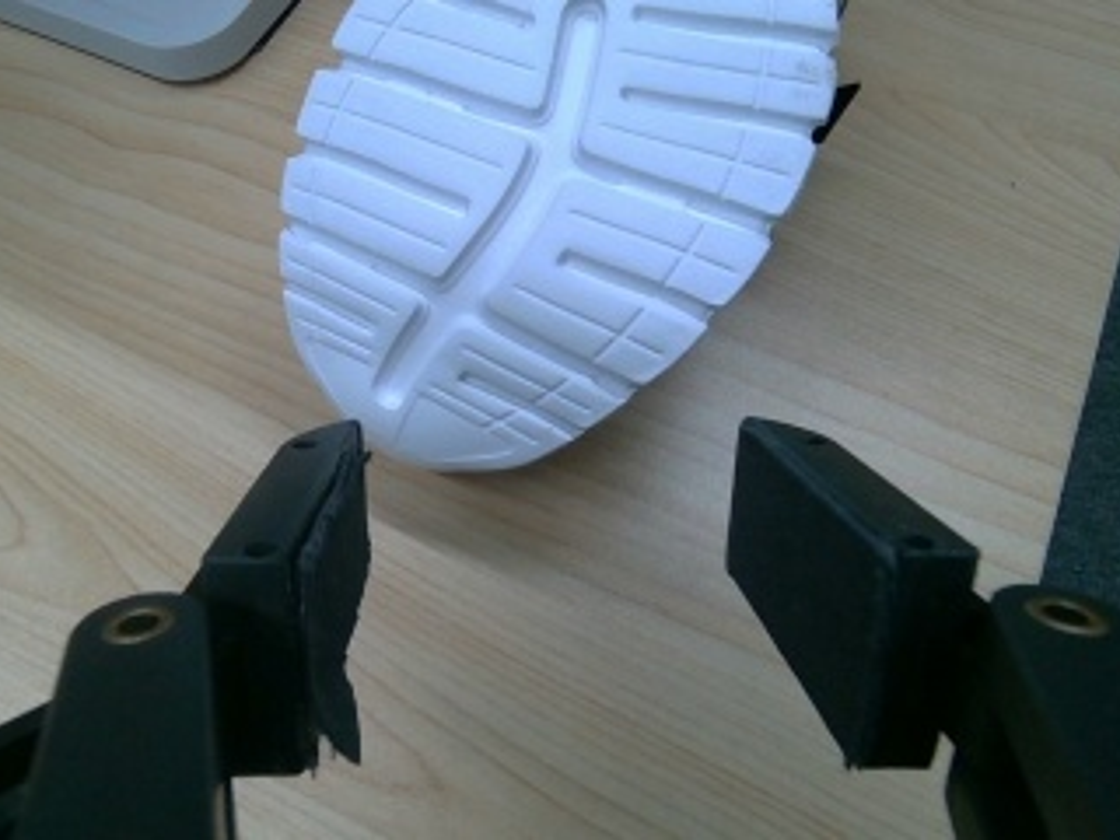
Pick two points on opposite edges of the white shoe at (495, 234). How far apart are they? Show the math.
True size ≈ 9.7 cm
Edge pixels: (285, 234), (768, 234)
Apparent size = 768 − 285 = 483 px
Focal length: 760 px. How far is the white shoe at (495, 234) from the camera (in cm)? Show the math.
Depth = focal length × true size / apparent size = 760 × 9.7 / 483 = 15.3 cm
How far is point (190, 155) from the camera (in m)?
0.229
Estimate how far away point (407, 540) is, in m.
0.180
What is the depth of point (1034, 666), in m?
0.060
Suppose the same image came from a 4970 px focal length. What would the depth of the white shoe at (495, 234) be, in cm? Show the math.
Depth = focal length × true size / apparent size = 4970 × 9.7 / 483 = 99.8 cm
